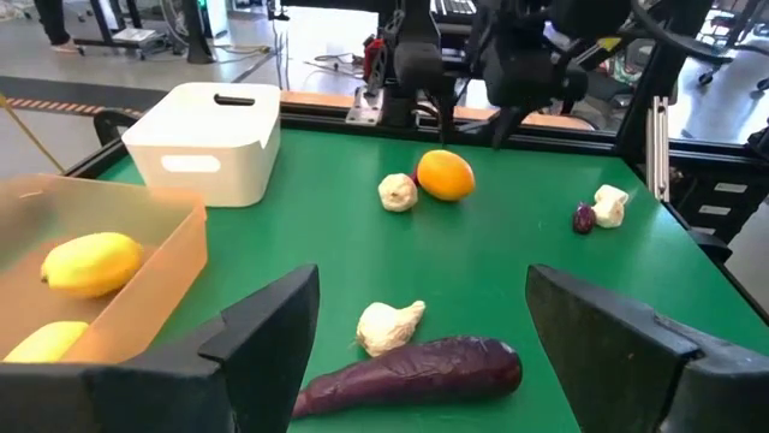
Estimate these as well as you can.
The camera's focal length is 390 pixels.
If this image were a map with north pointing up, which of the long purple eggplant at 454,368 or the fruit at 91,264 would lie further north?
the fruit
Does nudging the fruit at 91,264 on its left side, as the camera sees it, move it farther or closer, relative to the garlic bulb at 386,324?
closer
Turn this photo 90° to the right: does the fruit at 91,264 end up below or above the long purple eggplant at 454,368?
above
